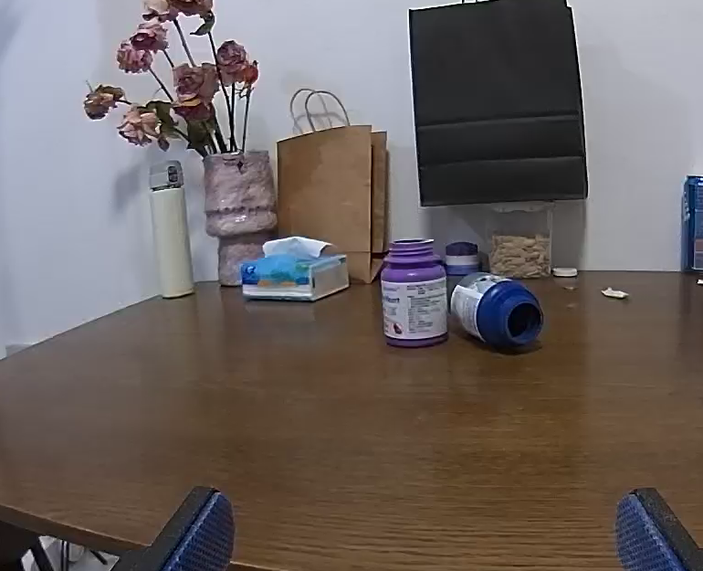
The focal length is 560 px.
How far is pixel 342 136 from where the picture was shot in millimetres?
906

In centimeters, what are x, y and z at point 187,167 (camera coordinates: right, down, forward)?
(-30.5, -21.9, 100.6)

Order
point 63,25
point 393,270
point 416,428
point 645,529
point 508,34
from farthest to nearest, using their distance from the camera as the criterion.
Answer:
point 63,25
point 508,34
point 393,270
point 416,428
point 645,529

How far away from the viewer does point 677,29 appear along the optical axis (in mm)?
735

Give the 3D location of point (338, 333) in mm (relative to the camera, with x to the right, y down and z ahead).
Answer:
(-14, 49, 595)

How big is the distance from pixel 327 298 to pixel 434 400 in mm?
407

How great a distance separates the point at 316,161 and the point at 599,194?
46.7 centimetres

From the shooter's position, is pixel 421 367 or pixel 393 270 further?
pixel 393 270

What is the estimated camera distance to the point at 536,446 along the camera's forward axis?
0.978 ft

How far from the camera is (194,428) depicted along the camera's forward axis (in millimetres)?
375

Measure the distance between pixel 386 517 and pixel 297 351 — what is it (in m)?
0.302

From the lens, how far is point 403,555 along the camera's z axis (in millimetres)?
214

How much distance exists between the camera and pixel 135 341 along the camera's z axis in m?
0.640

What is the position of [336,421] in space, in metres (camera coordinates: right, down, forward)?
(-0.011, 0.089, 0.366)

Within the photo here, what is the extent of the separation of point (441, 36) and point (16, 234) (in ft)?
3.616

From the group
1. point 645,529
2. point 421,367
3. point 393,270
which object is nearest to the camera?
point 645,529

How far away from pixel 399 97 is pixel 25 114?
3.020ft

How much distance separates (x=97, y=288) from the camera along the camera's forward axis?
1.197 m

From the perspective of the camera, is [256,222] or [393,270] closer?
[393,270]

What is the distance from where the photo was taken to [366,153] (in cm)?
88.9

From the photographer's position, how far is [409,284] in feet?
1.700

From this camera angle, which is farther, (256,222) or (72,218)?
(72,218)

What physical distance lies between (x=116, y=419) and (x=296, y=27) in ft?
2.543
